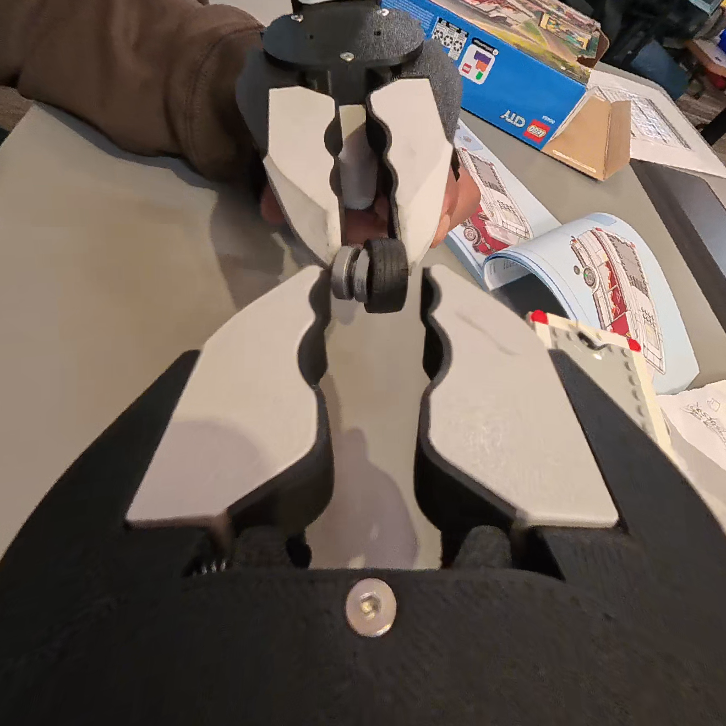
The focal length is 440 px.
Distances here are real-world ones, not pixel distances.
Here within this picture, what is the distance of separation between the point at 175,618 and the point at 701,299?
0.490 meters

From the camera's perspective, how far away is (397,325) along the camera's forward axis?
0.284 metres

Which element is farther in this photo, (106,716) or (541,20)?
(541,20)

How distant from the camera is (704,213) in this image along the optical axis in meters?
0.487

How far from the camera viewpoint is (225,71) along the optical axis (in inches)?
9.65

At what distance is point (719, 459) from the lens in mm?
269

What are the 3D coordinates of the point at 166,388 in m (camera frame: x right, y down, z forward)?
(-0.037, 0.003, 0.087)

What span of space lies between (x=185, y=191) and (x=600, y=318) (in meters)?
0.289

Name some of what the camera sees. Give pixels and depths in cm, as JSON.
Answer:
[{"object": "black ribbed tyre", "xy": [387, 274], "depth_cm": 13.0}, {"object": "grey hub", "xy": [347, 275], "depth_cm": 13.4}]

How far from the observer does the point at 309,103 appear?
6.53 inches

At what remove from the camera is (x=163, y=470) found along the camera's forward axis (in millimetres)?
74

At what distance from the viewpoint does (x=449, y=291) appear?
11.1 centimetres

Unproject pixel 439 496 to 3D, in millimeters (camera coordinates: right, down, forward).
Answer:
(13, 20, 76)

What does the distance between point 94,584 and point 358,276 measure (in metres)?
0.095

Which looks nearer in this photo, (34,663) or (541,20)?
(34,663)

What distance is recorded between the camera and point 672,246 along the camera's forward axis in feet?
1.406

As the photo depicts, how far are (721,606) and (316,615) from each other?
48mm
